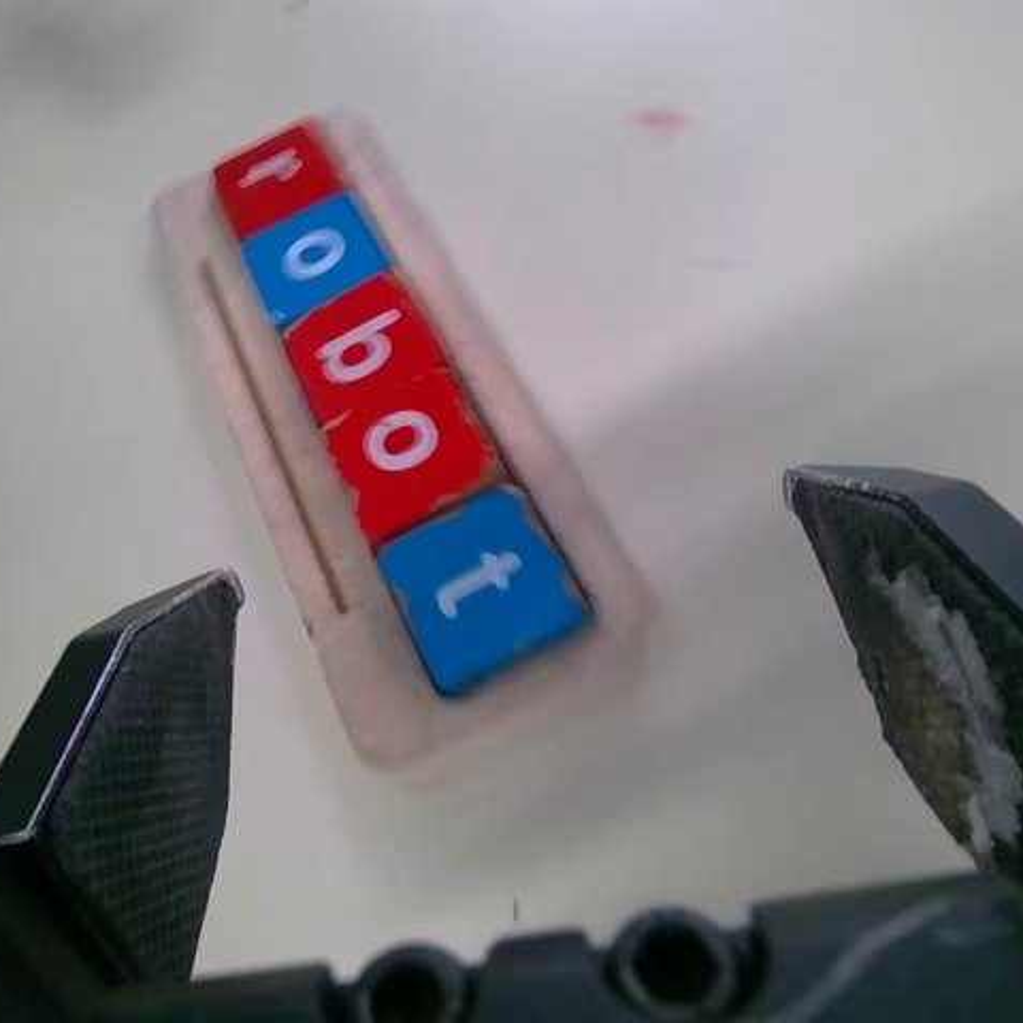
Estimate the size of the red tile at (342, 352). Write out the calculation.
Physical size ~ 3.0 cm
Edges: (298, 375), (422, 314)
Apparent size = sqrt((422 - 298)**2 + (375 - 314)**2) = 138 px
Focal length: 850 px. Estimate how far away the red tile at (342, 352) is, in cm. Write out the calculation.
Depth = focal length * physical size / apparent size = 850 * 3.0 / 138 = 18.5 cm
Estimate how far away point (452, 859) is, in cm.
14.4
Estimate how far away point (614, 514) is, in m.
0.165
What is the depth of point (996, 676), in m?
0.065
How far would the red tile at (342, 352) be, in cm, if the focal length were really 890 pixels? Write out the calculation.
Depth = focal length * physical size / apparent size = 890 * 3.0 / 138 = 19.3 cm
